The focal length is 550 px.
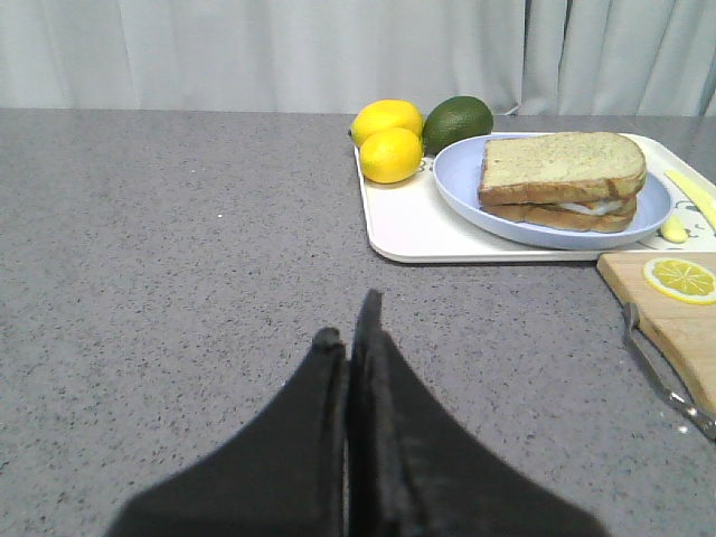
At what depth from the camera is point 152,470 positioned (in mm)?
301

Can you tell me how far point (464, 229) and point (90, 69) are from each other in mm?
534

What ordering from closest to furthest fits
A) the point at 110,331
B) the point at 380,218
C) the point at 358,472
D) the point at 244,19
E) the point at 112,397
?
the point at 358,472 → the point at 112,397 → the point at 110,331 → the point at 380,218 → the point at 244,19

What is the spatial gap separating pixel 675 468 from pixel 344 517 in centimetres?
29.7

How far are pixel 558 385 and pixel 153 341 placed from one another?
10.88 inches

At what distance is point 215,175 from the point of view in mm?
600

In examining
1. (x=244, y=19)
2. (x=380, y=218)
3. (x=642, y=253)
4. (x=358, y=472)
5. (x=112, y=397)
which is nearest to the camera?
(x=358, y=472)

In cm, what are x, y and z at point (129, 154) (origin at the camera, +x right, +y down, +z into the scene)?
(-26.4, -10.2, 63.4)

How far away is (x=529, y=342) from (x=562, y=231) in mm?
142

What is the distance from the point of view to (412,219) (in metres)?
0.531

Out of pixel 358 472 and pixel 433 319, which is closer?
pixel 358 472

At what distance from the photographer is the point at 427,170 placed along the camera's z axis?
62.4cm

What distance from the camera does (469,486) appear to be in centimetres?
6.5

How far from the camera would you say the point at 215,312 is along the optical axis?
0.411 metres

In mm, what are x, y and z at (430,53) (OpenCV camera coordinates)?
(96, -257, 743)

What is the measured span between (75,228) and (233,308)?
0.631 feet

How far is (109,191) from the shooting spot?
56.0 cm

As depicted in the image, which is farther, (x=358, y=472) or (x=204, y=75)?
(x=204, y=75)

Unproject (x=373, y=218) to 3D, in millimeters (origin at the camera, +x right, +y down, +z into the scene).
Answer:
(14, -24, 530)

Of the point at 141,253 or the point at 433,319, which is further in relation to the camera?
the point at 141,253

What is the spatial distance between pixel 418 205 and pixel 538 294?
0.163 meters

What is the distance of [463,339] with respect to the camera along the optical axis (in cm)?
39.6

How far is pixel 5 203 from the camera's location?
21.02 inches
